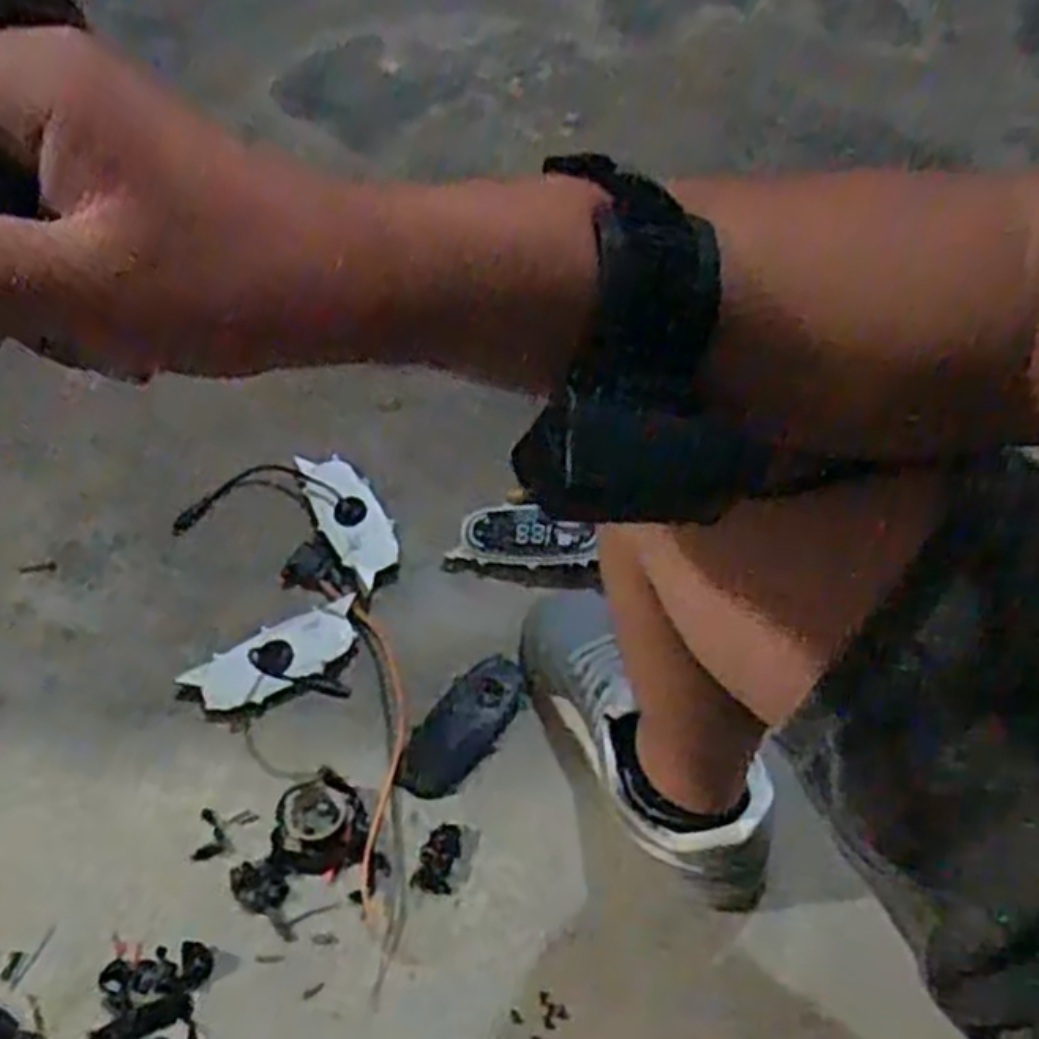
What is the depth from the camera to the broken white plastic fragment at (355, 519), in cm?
93.0
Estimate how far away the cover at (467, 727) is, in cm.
83.9
